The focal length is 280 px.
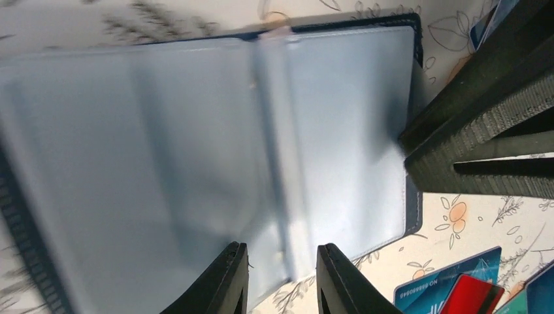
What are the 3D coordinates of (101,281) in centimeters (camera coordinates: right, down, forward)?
(-6.4, 4.5, 10.1)

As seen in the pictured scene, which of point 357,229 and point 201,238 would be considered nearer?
point 201,238

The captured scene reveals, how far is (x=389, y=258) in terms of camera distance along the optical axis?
14.9 centimetres

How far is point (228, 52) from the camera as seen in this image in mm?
96

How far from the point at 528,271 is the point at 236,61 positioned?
249 millimetres

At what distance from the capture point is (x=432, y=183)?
104 millimetres

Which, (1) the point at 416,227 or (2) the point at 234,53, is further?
(1) the point at 416,227

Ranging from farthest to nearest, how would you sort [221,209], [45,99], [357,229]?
[357,229]
[221,209]
[45,99]

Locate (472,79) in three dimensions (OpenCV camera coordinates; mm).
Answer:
(72, -28, 103)

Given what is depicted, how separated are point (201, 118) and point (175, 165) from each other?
0.019m

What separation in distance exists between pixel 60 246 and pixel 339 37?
0.403 feet

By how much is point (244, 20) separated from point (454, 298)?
0.200m

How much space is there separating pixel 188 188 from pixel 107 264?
3.9 cm

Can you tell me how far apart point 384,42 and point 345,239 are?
88 mm

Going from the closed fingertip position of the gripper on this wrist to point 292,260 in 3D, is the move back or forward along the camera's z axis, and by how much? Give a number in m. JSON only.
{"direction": "forward", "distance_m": 0.029}

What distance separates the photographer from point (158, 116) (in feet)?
0.307

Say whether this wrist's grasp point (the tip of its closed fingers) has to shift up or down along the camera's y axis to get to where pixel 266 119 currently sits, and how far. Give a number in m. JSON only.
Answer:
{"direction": "up", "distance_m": 0.048}

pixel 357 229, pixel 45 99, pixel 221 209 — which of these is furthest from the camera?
pixel 357 229

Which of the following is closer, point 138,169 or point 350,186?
point 138,169

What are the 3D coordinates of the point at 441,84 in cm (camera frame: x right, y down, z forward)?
(7.7, -3.4, 13.3)

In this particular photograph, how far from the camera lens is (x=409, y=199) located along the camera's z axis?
5.57 inches

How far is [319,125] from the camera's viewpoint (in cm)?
11.2

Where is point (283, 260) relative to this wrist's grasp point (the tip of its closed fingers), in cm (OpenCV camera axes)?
(0.1, 1.1, 2.9)

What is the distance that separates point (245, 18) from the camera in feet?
0.316

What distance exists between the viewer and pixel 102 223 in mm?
96

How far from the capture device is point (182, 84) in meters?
0.094

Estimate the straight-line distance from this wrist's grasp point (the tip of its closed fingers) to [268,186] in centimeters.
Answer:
2.9
